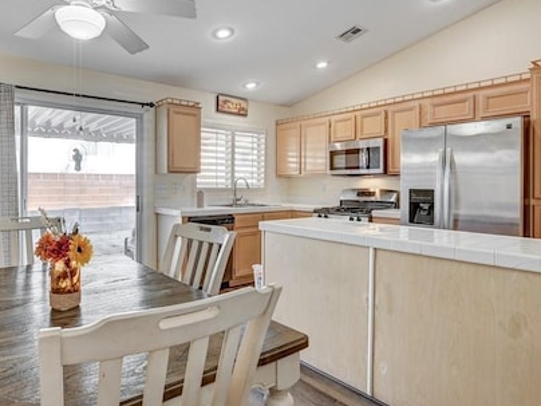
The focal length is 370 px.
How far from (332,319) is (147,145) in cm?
275

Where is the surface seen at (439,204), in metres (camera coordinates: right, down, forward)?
(1.45, 0.00, 3.44)

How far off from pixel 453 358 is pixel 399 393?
14.1 inches

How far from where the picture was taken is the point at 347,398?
2.15 meters

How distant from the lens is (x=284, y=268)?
8.16 ft

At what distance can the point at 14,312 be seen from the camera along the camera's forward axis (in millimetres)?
1243

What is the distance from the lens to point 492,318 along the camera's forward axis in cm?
171

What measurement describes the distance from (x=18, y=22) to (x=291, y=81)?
3.02 metres

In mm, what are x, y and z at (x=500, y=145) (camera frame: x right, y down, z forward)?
(1791, -471, 3156)

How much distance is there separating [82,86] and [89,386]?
11.1 feet

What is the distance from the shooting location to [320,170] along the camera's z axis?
4811 mm

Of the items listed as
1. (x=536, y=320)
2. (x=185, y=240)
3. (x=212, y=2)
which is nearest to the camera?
(x=536, y=320)

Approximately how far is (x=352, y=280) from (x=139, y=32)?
2601 millimetres

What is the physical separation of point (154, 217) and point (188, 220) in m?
0.49

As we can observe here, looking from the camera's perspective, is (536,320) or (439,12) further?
(439,12)

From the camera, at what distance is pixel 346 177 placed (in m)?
4.88

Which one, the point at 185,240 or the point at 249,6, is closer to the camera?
the point at 185,240

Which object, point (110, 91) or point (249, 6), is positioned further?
point (110, 91)

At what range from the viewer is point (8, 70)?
296 centimetres

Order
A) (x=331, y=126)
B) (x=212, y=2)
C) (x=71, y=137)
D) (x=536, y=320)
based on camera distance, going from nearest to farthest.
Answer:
1. (x=536, y=320)
2. (x=212, y=2)
3. (x=71, y=137)
4. (x=331, y=126)

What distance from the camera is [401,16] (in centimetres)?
365

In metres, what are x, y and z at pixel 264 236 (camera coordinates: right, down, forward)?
(-0.06, 0.23, 2.60)

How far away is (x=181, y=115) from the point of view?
396 centimetres
